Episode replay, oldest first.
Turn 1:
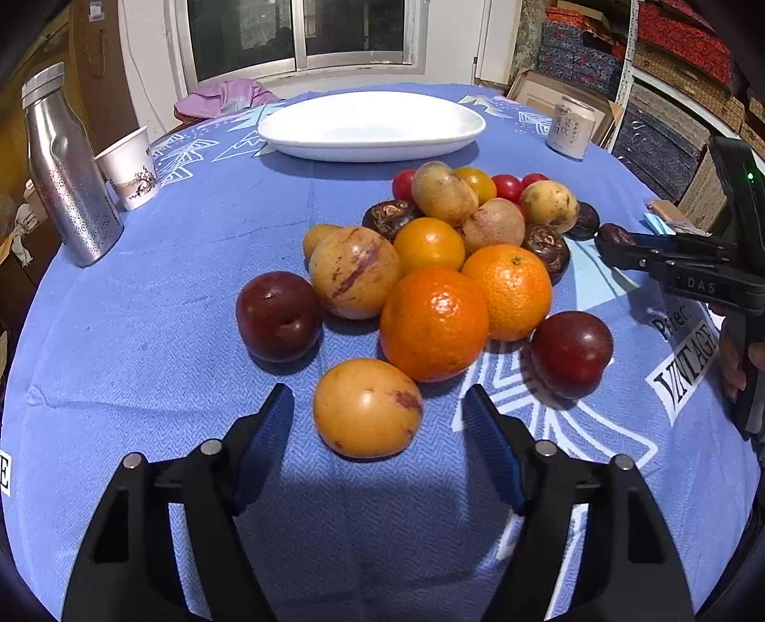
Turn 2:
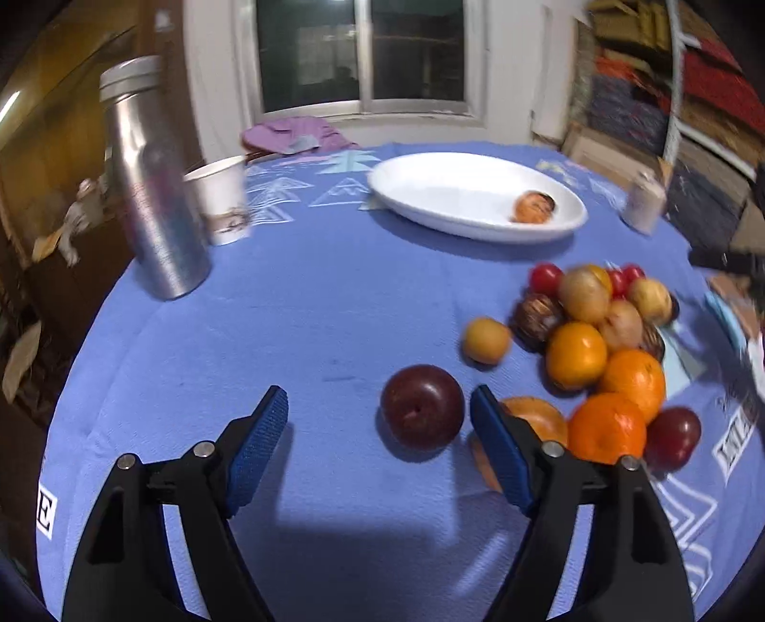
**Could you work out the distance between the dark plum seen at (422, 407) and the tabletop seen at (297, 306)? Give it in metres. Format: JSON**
{"estimate_m": 0.129}

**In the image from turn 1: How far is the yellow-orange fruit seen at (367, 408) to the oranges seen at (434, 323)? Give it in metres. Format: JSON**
{"estimate_m": 0.036}

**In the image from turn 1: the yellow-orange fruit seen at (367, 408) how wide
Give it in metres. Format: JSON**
{"estimate_m": 0.039}

